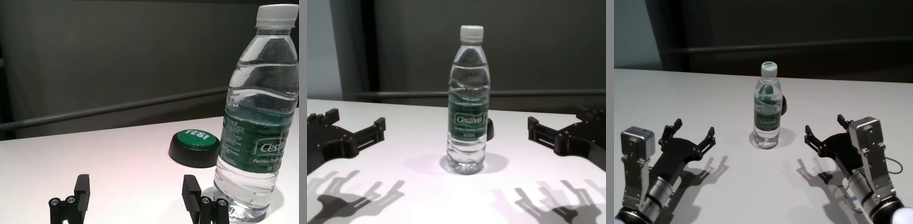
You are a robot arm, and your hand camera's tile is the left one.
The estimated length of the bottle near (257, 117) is two hundred twenty-six millimetres.
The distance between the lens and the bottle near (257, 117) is two hundred twenty-eight millimetres.
